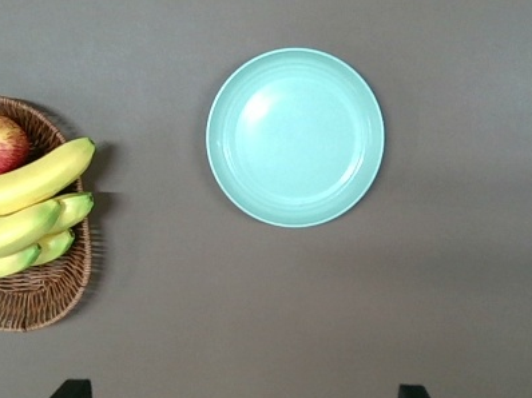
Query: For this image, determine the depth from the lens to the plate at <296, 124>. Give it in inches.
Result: Close to 23.4 inches.
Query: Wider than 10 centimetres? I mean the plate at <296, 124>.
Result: yes
